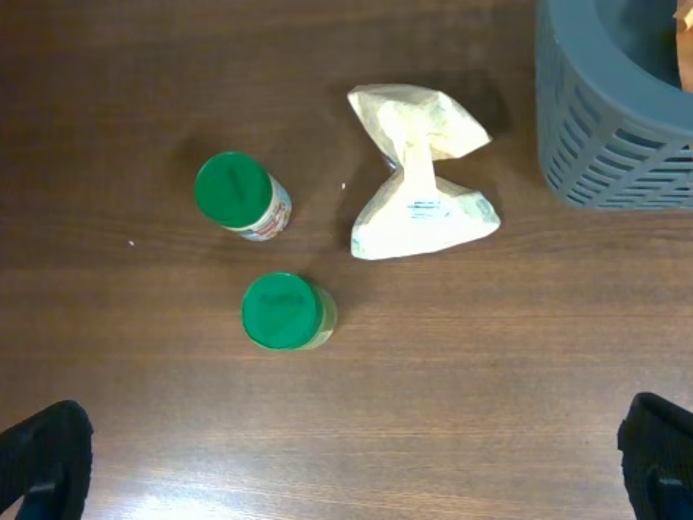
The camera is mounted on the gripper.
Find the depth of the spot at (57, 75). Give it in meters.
0.600

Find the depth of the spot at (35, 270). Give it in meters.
0.556

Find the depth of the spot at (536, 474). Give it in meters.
0.407

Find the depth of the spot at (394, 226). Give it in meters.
0.427

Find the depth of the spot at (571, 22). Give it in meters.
0.184

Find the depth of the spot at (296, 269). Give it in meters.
0.488

